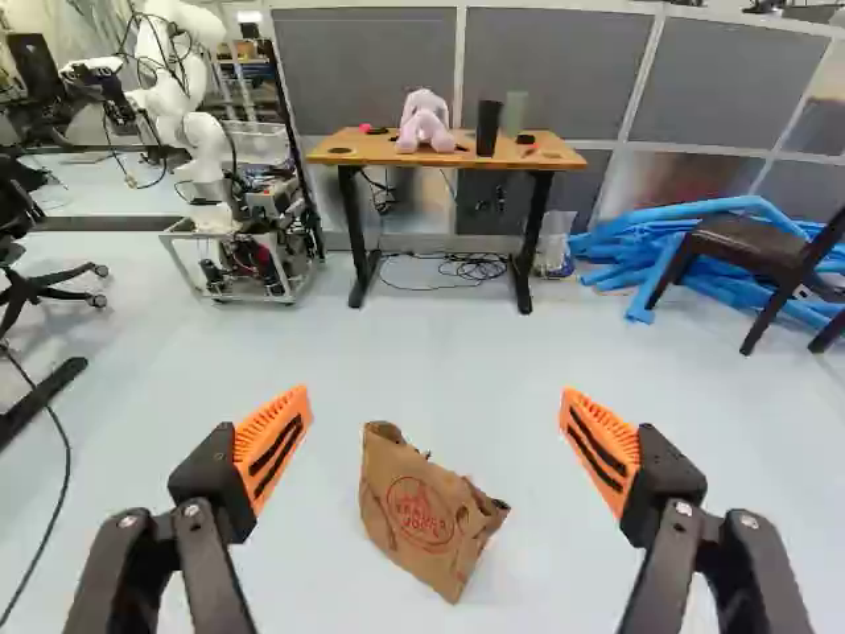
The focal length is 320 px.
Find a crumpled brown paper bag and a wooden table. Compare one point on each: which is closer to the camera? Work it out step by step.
Crumpled brown paper bag: pixel (428, 515), depth ≈ 74.9 cm
Wooden table: pixel (383, 153), depth ≈ 123.7 cm
Compare the depths: 74.9 < 123.7
Answer: crumpled brown paper bag
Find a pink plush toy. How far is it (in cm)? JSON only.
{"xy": [425, 122], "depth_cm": 118.3}
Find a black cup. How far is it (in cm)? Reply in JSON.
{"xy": [489, 128], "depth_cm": 118.3}
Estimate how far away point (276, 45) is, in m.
1.454
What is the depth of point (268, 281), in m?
1.544
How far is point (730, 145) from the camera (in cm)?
163.0
